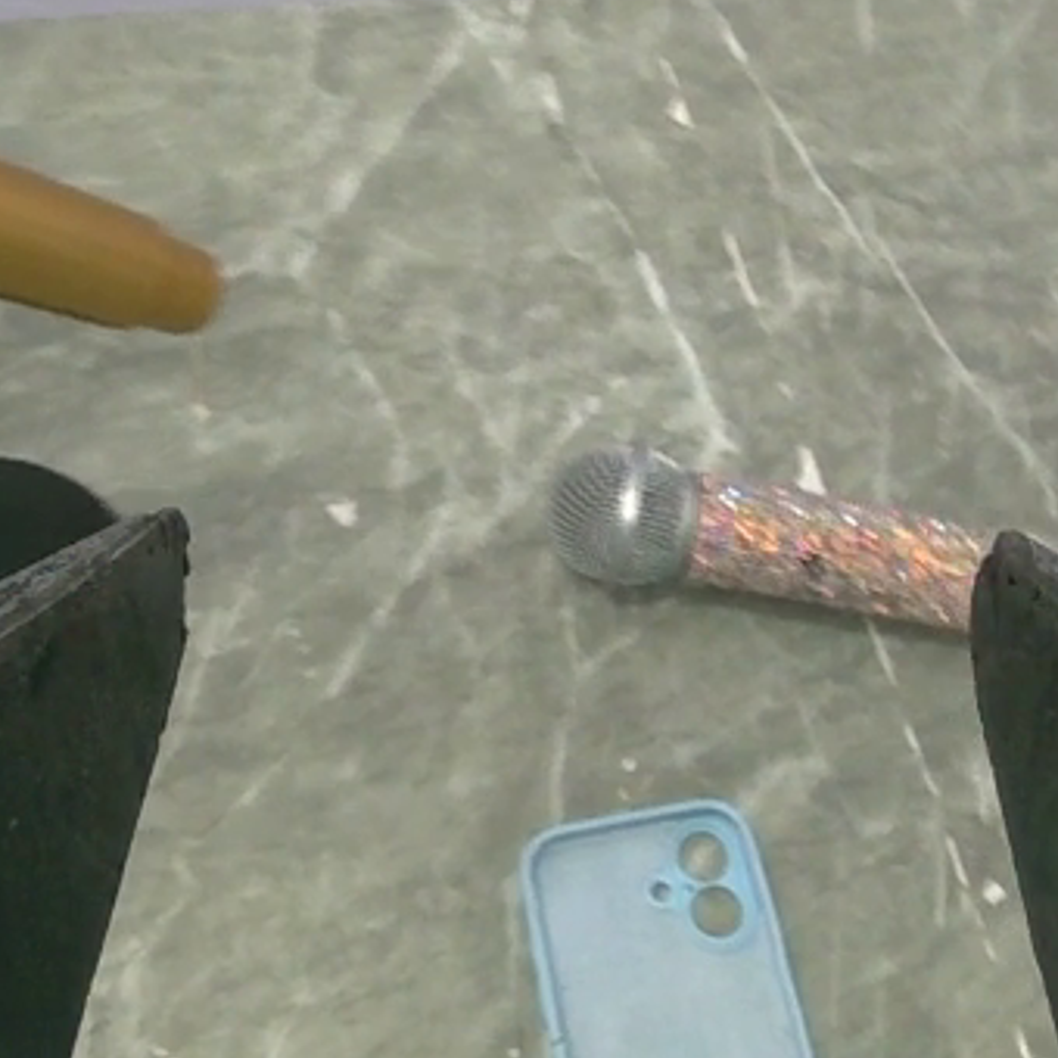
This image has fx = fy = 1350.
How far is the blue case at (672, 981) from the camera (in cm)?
41.7
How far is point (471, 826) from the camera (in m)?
0.431
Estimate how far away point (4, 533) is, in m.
0.445
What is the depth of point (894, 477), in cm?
52.7
